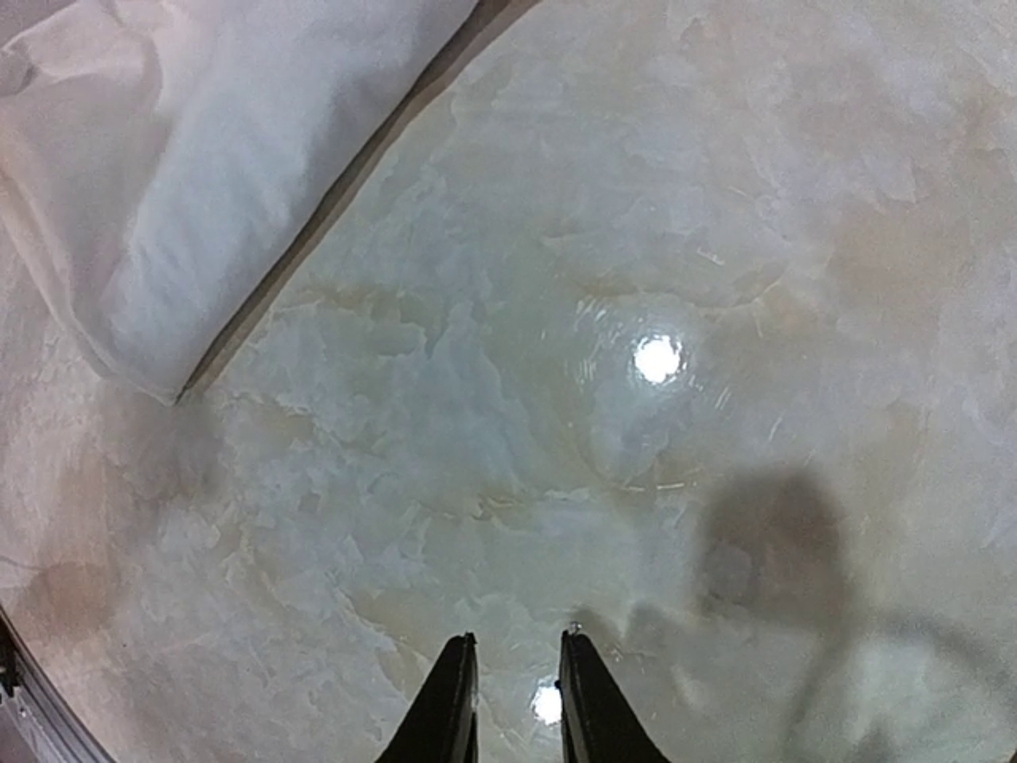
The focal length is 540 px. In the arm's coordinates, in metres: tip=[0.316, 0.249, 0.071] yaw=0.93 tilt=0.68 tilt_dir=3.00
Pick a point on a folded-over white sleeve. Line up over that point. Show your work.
Folded-over white sleeve: at (199, 170)
Spot straight below the gripper: (592, 587)
Offset right in the image ≈ -0.144 m
Offset up in the image ≈ 0.155 m
Image right, in the arm's axes = (cos(yaw), sin(yaw)) = (cos(0.93), sin(0.93)) = (0.598, 0.802)
Image up, in the arm's axes = (-sin(yaw), cos(yaw)) = (-0.802, 0.598)
Move = offset right * image right + offset up * image up = -0.144 * (0.598, 0.802) + 0.155 * (-0.802, 0.598) = (-0.210, -0.023) m
Target = tip + move = (0.316, 0.249) + (-0.210, -0.023) = (0.106, 0.226) m
Distance to move = sqrt((-0.210)^2 + (-0.023)^2) = 0.211 m
Lined up to begin with (within 0.02 m)? 0.211 >= 0.02, so no
